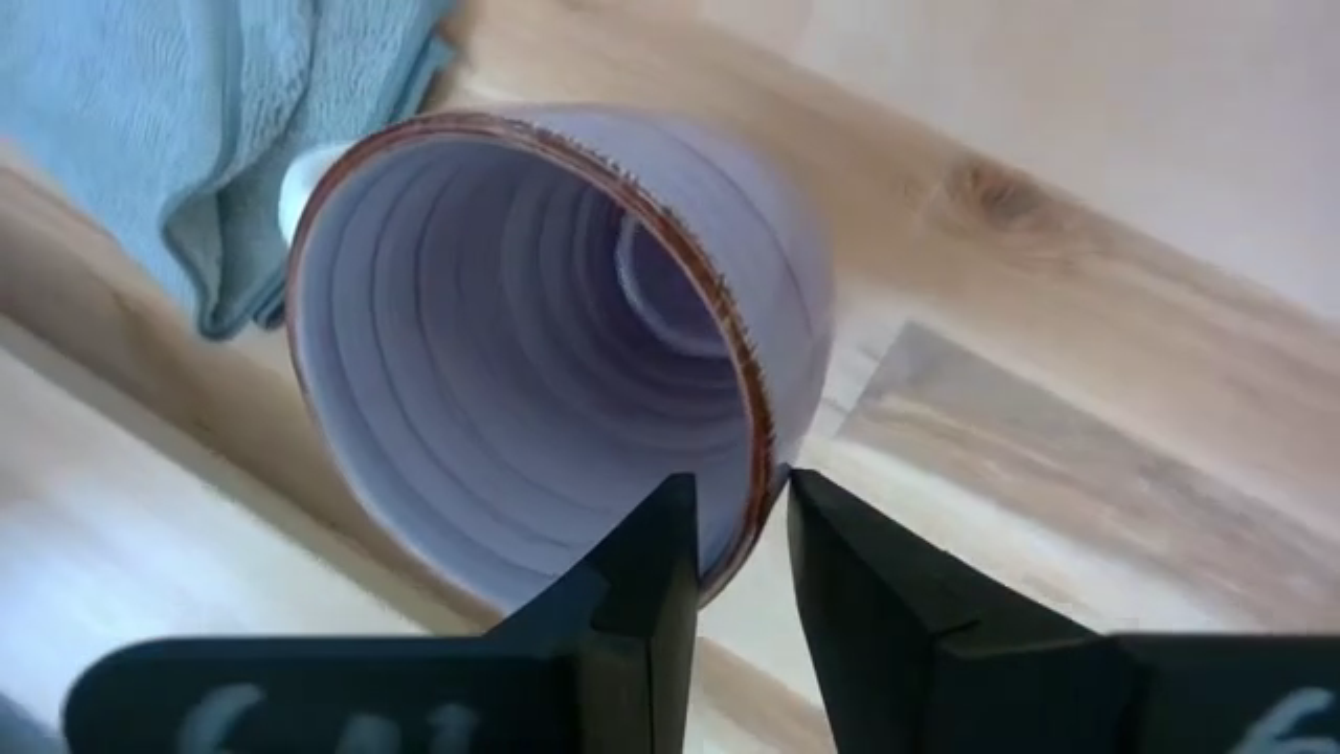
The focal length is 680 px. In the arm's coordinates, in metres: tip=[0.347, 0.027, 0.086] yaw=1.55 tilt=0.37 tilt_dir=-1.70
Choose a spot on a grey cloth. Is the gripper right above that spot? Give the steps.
Grey cloth: pixel (170, 95)
Where the gripper would land: (739, 502)
Offset right in the picture ≈ -0.207 m
Offset up in the picture ≈ 0.075 m
Picture right, in the arm's axes = (cos(yaw), sin(yaw)) = (cos(1.55), sin(1.55)) = (0.021, 1.000)
Picture up, in the arm's axes = (-sin(yaw), cos(yaw)) = (-1.000, 0.021)
Move = offset right × picture right + offset up × picture up = -0.207 × (0.021, 1.000) + 0.075 × (-1.000, 0.021) = (-0.079, -0.205) m
New position = tip + move = (0.347, 0.027) + (-0.079, -0.205) = (0.268, -0.178) m
Length of the move = √((-0.079)² + (-0.205)²) = 0.220 m
Lined up (within 0.02 m)? 0.220 ≥ 0.02, so no
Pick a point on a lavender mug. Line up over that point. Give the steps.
Lavender mug: pixel (560, 275)
Where the gripper would land: (739, 502)
Offset right in the picture ≈ -0.061 m
Offset up in the picture ≈ 0.026 m
Picture right, in the arm's axes = (cos(yaw), sin(yaw)) = (cos(1.55), sin(1.55)) = (0.021, 1.000)
Picture up, in the arm's axes = (-sin(yaw), cos(yaw)) = (-1.000, 0.021)
Move = offset right × picture right + offset up × picture up = -0.061 × (0.021, 1.000) + 0.026 × (-1.000, 0.021) = (-0.027, -0.060) m
New position = tip + move = (0.347, 0.027) + (-0.027, -0.060) = (0.320, -0.033) m
Length of the move = √((-0.027)² + (-0.060)²) = 0.066 m
Already lined up (within 0.02 m)? 0.066 ≥ 0.02, so no
